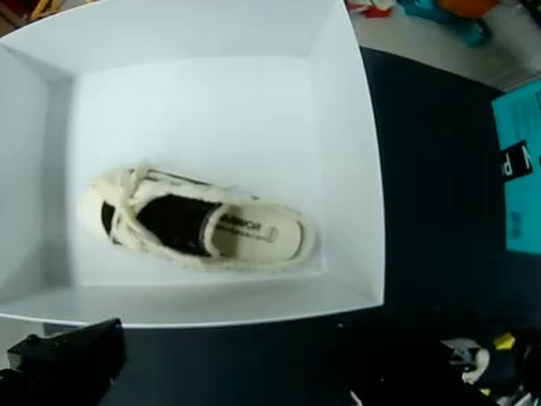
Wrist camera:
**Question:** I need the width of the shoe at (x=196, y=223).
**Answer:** approx. 0.08 meters

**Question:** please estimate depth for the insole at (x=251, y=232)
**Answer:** approx. 0.32 meters

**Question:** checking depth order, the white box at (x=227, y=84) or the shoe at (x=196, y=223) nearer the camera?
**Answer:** the shoe

